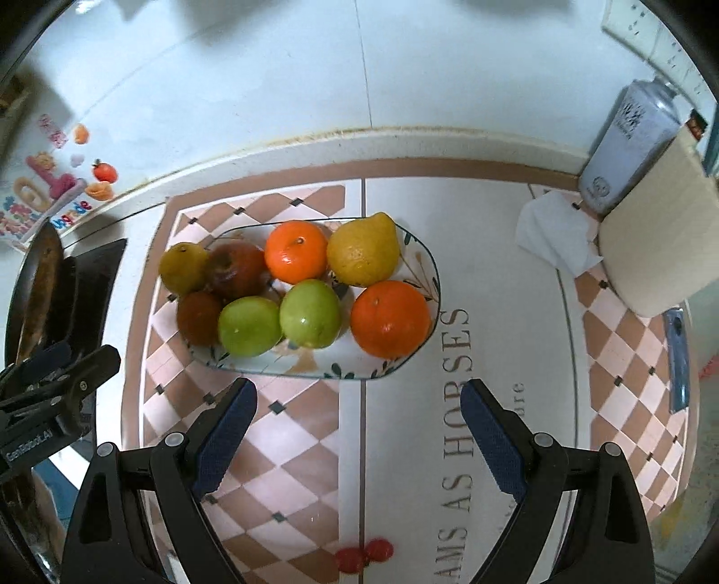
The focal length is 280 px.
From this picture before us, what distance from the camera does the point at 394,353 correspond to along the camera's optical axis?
0.21 metres

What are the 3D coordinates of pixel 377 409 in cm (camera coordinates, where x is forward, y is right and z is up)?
(23.9, 1.9, -9.5)

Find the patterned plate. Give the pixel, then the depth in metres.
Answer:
(423,255), 0.252 metres

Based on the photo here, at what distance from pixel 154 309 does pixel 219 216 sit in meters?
0.16

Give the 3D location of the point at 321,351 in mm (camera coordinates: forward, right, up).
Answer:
(252, -32, -43)

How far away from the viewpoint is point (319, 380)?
0.25m

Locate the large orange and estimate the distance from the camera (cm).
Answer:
(390, 318), 20.3 cm

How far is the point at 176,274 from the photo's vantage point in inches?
8.98

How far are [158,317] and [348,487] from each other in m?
0.31

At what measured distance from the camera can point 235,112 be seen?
0.26 meters

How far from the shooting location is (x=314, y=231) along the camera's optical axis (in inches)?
9.66

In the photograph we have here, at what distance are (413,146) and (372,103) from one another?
0.263 feet

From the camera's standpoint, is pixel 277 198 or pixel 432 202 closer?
pixel 432 202

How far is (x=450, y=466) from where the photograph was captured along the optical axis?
0.21 meters

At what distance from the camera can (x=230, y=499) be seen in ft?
0.72

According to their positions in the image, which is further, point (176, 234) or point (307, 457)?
point (176, 234)

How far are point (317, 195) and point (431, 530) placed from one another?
393 mm

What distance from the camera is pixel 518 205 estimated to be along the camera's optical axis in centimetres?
29.0
